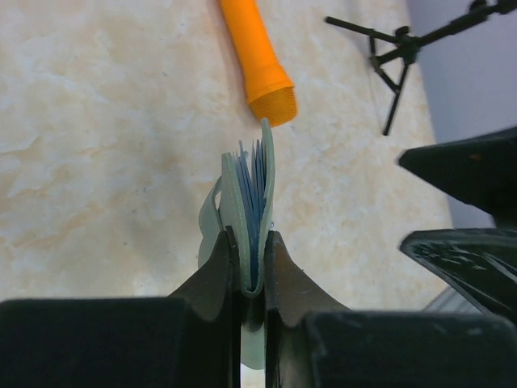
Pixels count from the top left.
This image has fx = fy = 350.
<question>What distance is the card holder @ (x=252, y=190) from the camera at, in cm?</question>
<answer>13.6</answer>
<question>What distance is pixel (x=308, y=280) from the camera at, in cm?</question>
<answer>9.2</answer>
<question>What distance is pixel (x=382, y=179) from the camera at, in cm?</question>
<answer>51.6</answer>
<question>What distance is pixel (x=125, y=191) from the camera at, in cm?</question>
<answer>27.2</answer>
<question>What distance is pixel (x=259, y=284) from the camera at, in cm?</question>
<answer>9.5</answer>
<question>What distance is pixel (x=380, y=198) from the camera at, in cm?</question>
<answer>50.6</answer>
